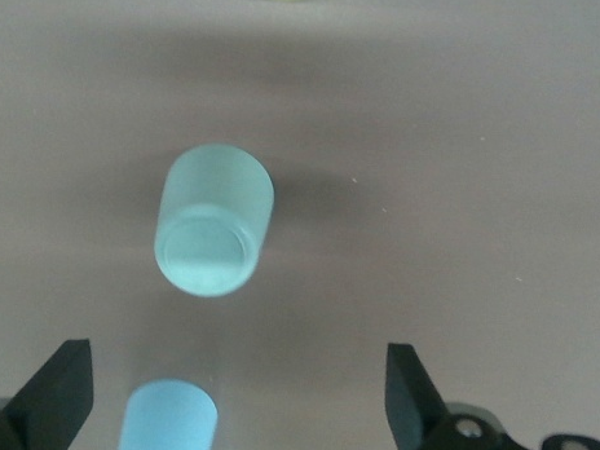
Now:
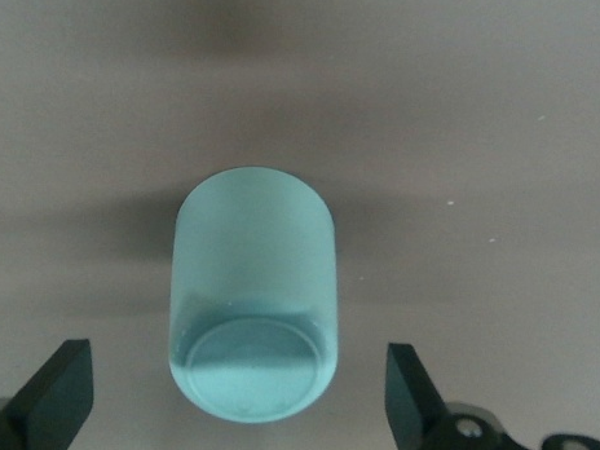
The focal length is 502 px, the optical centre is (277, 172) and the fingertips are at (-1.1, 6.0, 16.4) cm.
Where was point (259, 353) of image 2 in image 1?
[210, 246]
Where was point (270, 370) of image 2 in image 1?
[216, 259]
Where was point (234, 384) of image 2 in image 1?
[193, 266]
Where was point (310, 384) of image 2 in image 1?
[239, 271]
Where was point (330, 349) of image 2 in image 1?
[253, 250]
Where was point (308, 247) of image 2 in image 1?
[251, 193]
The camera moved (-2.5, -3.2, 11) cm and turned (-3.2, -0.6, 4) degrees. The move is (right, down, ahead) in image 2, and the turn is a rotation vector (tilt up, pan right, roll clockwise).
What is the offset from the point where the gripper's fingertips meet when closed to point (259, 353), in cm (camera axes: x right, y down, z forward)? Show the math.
Match in image 1: (210, 246)
Lens distortion: small
Corrected for the turn = (210, 246) rotated by (3.2, 0.6, -4) degrees = (220, 222)
Disparity in y = 222 - 353 = -131 px
Pixels from centre = 222 - 172 = 50 px
Depth = (focal length · move down - pixels from centre · move ahead) / disparity = (502 · (-3.2) - 50 · 11) / (-131) = (-1606.4 - 550) / (-131) = -2156.4 / (-131) = 16.5 cm
Right of the camera = (x - centre x) · depth / focal length = (259 - 277) · 16.5 / 502 = -0.6 cm
Down from the camera = (y - centre y) · depth / focal length = (353 - 172) · 16.5 / 502 = 5.9 cm
Offset = (right, down, depth) - fingertips = (-0.6, 5.9, 16.5) - (-1.1, 6.0, 16.4) = (0.5, -0.1, 0.1) cm
Between the fingers? yes
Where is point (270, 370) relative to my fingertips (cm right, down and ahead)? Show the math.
Match in image 1: (216, 259)
Lens distortion: small
Corrected for the turn = (216, 259) rotated by (3.2, 0.6, -4) degrees = (227, 234)
Disparity in y = 234 - 370 = -136 px
Pixels from centre = 234 - 172 = 62 px
Depth = (focal length · move down - pixels from centre · move ahead) / disparity = (502 · (-3.2) - 62 · 11) / (-136) = (-1606.4 - 682) / (-136) = -2288.4 / (-136) = 16.8 cm
Right of the camera = (x - centre x) · depth / focal length = (270 - 277) · 16.8 / 502 = -0.2 cm
Down from the camera = (y - centre y) · depth / focal length = (370 - 172) · 16.8 / 502 = 6.6 cm
Offset = (right, down, depth) - fingertips = (-0.2, 6.6, 16.8) - (-1.1, 6.0, 16.4) = (0.9, 0.6, 0.4) cm
Between the fingers? yes
